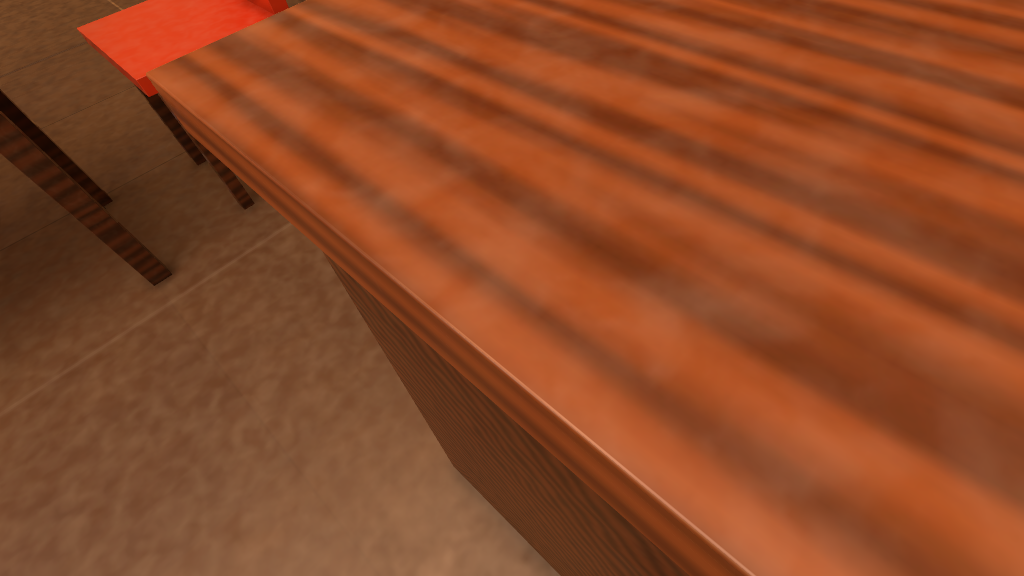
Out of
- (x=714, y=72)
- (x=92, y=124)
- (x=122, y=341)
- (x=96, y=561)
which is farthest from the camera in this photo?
(x=92, y=124)

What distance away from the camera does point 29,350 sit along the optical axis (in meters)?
1.368

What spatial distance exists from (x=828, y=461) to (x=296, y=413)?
125.5 centimetres

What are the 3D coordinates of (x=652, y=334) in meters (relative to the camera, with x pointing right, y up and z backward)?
(0.054, -0.018, -0.183)

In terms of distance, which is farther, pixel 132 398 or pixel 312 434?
pixel 132 398

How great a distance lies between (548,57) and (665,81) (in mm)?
77

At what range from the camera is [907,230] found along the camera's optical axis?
20.4cm

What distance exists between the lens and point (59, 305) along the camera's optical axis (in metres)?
1.460

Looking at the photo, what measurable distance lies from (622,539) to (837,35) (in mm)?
373

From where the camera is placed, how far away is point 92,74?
2.314 m

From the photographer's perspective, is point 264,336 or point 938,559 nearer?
point 938,559

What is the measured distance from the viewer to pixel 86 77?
2.300 meters

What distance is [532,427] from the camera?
0.657 ft

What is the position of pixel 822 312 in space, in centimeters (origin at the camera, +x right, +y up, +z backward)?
(12.0, -0.9, -18.3)

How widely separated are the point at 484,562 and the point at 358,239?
952 millimetres

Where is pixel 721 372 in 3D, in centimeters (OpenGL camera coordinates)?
(7.6, -3.1, -17.2)

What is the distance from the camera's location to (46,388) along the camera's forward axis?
1.290 meters

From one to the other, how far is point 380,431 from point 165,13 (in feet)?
4.699

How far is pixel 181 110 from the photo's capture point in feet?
1.059

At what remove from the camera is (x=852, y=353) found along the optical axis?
0.566 feet

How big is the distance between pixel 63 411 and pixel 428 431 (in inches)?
38.77

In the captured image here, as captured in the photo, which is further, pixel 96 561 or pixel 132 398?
pixel 132 398

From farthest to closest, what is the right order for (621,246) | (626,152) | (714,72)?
(714,72) → (626,152) → (621,246)
